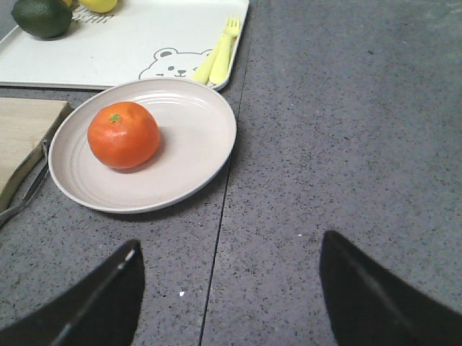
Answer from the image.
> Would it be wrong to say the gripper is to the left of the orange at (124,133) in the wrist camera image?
yes
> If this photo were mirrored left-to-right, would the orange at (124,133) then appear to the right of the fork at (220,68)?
yes
